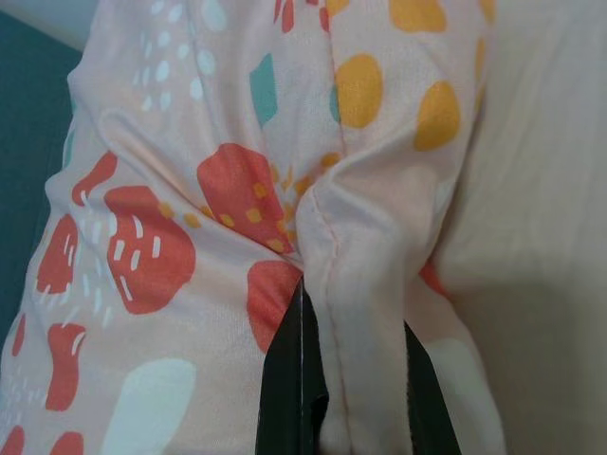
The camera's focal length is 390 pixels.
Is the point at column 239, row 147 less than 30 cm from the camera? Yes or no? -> yes
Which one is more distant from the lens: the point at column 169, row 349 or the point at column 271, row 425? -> the point at column 169, row 349
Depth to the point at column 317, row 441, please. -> 6.5 cm
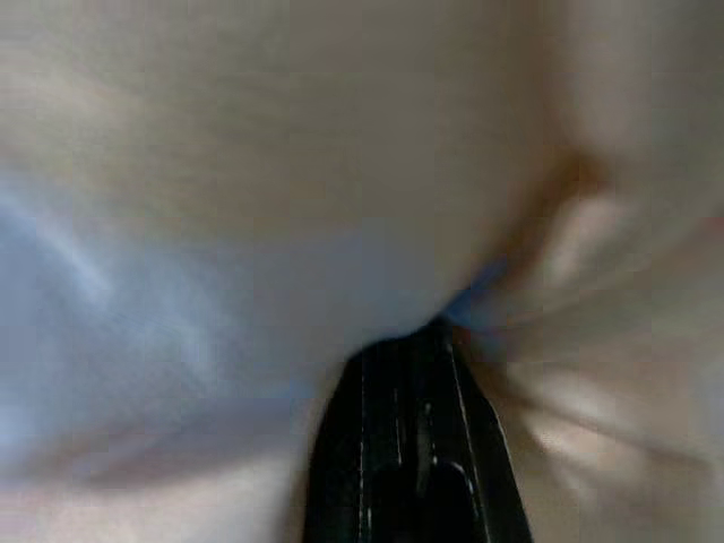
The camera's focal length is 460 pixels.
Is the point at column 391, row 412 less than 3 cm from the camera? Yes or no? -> no
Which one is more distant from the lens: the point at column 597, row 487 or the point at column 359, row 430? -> the point at column 597, row 487
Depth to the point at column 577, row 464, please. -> 9.6 cm
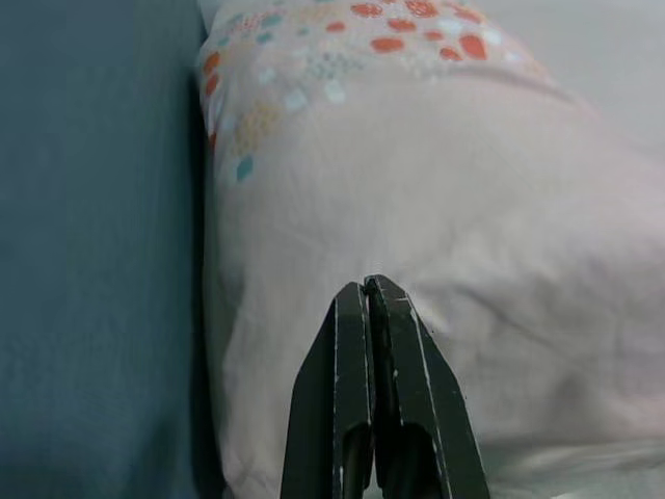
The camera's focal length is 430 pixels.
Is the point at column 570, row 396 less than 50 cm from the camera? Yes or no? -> yes
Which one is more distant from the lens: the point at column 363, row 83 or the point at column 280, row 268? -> the point at column 363, row 83
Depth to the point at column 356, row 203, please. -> 28.4 cm
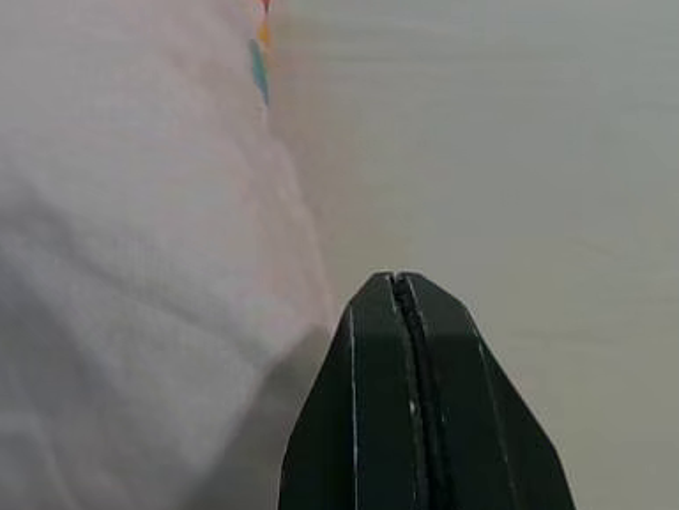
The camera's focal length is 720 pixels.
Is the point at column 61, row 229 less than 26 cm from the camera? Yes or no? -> yes
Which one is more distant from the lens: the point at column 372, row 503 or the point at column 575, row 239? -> the point at column 575, row 239
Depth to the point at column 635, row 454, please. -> 22.6 cm
